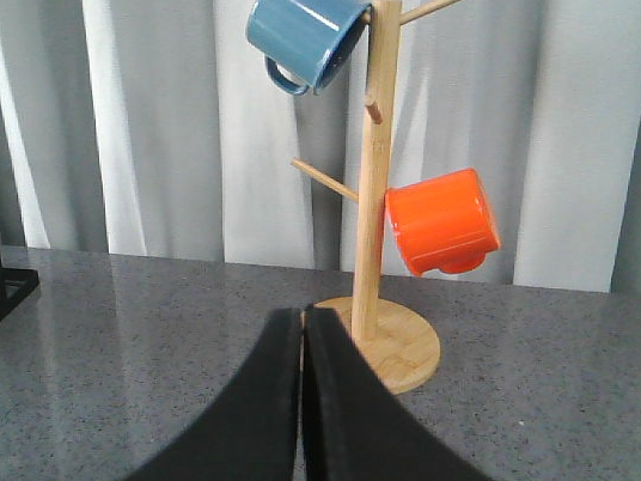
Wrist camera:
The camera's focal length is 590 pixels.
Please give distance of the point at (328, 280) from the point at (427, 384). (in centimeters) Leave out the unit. 18.4
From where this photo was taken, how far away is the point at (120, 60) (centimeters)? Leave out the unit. 58.0
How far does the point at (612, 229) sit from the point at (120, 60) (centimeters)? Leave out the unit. 51.5
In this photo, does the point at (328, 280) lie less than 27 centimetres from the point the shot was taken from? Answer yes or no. No.
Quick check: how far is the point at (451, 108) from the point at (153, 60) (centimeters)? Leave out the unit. 30.7
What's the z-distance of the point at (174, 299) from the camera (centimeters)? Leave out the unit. 59.1
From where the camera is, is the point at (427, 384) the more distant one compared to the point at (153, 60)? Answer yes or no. No.
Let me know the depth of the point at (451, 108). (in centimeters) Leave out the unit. 56.5
